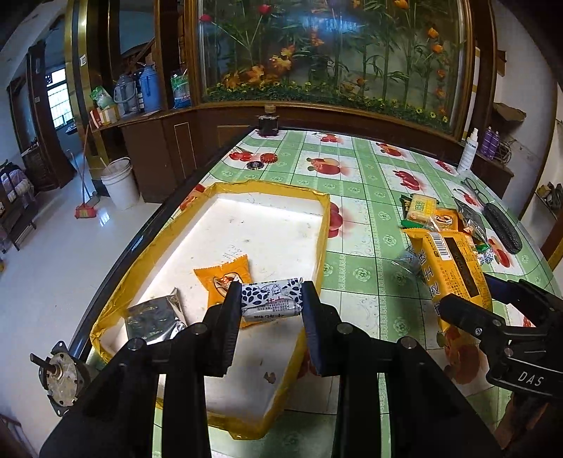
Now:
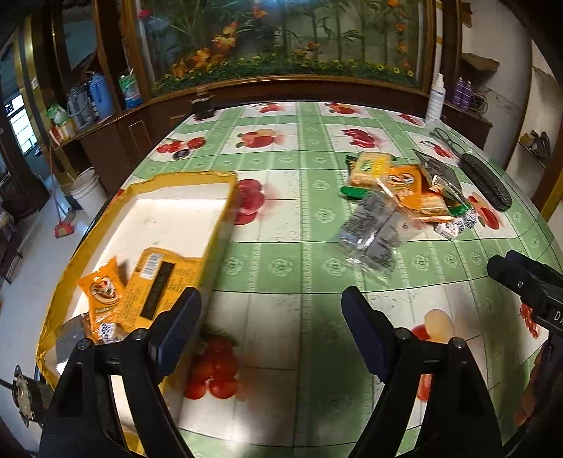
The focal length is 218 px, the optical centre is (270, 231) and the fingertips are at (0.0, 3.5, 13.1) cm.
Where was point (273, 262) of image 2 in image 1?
[356, 270]
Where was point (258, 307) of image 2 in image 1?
[348, 302]
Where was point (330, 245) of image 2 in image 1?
[395, 262]
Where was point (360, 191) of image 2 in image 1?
[416, 225]
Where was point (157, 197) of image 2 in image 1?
[242, 199]
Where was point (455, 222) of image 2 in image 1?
[478, 257]
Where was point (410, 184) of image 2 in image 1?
[450, 224]
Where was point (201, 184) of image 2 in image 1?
[292, 197]
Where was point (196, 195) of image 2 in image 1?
[284, 206]
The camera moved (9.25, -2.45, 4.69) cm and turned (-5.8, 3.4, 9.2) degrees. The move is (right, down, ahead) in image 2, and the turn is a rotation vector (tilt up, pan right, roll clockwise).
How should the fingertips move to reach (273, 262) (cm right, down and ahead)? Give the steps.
Match in image 1: (356, 270)
Lens distortion: too large to triangulate
Estimated depth ≈ 21.3 cm
Right of the camera = (x − centre x) × depth ÷ focal length = (273 − 270) × 21.3 ÷ 218 = 0.3 cm
Down from the camera = (y − centre y) × depth ÷ focal length = (262 − 231) × 21.3 ÷ 218 = 3.0 cm
From the fingertips = (right, down, depth) − fingertips = (0.3, 3.0, 21.3) − (0.0, 3.5, 13.1) = (0.3, -0.5, 8.2) cm
Between the fingers? no
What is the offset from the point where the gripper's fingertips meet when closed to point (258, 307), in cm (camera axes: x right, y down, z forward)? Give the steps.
Match in image 1: (348, 302)
Lens distortion: too large to triangulate
Estimated depth ≈ 18.3 cm
Right of the camera ≈ -1.1 cm
Down from the camera ≈ 6.7 cm
From the fingertips = (right, down, depth) − fingertips = (-1.1, 6.7, 18.3) − (0.0, 3.5, 13.1) = (-1.1, 3.2, 5.2) cm
Between the fingers? no
